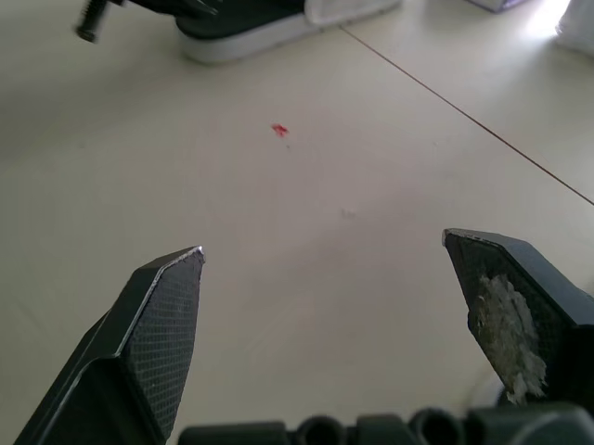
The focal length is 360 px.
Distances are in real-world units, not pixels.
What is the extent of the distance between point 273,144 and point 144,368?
20.4 cm

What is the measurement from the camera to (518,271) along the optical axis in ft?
0.229

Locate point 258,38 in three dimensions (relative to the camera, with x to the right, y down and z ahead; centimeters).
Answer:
(-3.5, -16.3, 31.5)

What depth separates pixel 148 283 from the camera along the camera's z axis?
74mm

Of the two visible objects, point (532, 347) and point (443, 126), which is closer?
point (532, 347)

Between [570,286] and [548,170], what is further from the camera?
[548,170]

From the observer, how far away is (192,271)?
96 millimetres

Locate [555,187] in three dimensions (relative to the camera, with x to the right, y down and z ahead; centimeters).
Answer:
(16.9, -2.4, 23.5)

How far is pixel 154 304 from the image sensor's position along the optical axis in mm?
71

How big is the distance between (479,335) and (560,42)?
0.381 metres

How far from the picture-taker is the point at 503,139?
0.263m

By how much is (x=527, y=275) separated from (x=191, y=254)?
78 millimetres

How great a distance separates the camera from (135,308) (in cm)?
6.8

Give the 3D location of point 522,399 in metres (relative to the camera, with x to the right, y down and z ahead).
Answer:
(0.043, 0.034, 0.069)

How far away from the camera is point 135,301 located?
2.72 inches

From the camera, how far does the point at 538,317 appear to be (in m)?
0.064

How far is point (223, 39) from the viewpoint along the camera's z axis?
0.299 m

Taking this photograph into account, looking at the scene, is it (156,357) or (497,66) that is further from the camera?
(497,66)

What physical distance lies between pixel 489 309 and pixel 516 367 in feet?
0.043
